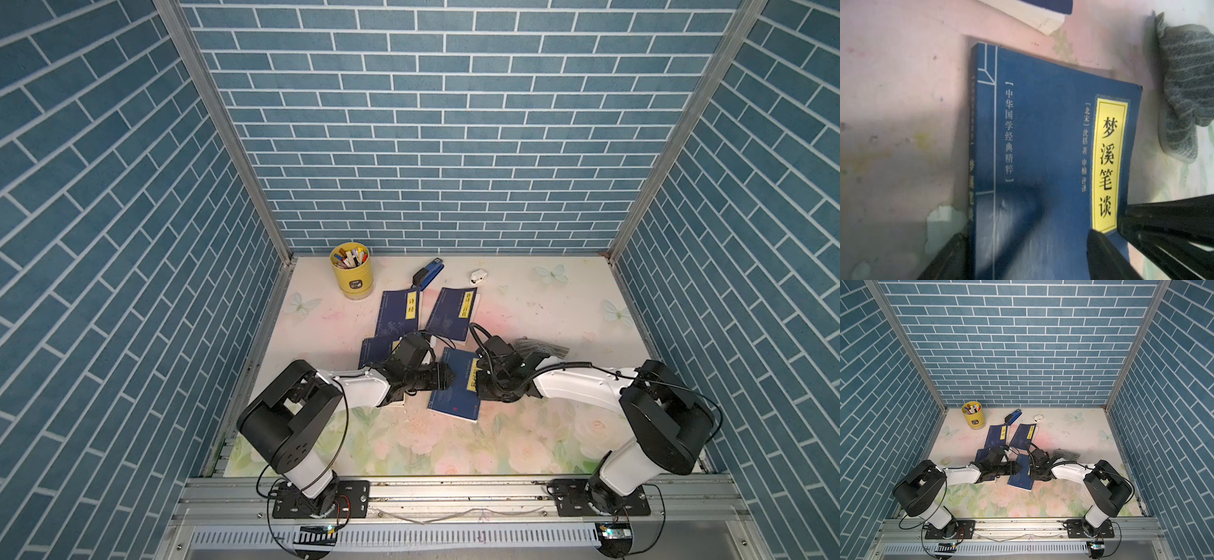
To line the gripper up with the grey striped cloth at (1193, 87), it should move 17.1 cm to the right and 2.6 cm up.
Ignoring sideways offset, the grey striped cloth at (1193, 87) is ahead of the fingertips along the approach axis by 13.7 cm.
